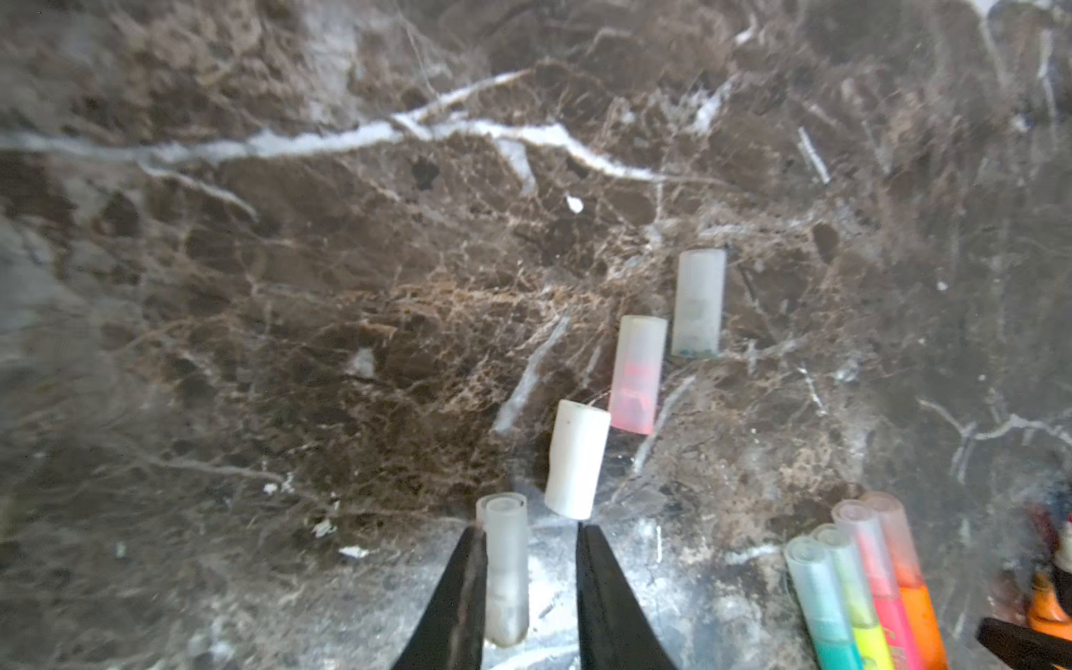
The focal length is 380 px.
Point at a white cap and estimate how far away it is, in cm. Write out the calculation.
Location: (582, 424)
Edges: (550, 455), (600, 465)
Size in pixels = √((600 − 550)² + (465 − 455)²) = 51 px
Real size ≈ 1.6 cm
Depth = focal length × real size ÷ size in pixels = 380 × 1.6 ÷ 51 = 11.9 cm
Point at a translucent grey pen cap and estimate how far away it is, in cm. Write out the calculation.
Location: (701, 263)
Edges: (694, 357), (703, 249)
Size in pixels = √((703 − 694)² + (357 − 249)²) = 108 px
Real size ≈ 3.6 cm
Depth = focal length × real size ÷ size in pixels = 380 × 3.6 ÷ 108 = 12.7 cm
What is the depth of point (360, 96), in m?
0.108
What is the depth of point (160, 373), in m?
0.094
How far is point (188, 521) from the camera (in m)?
0.095
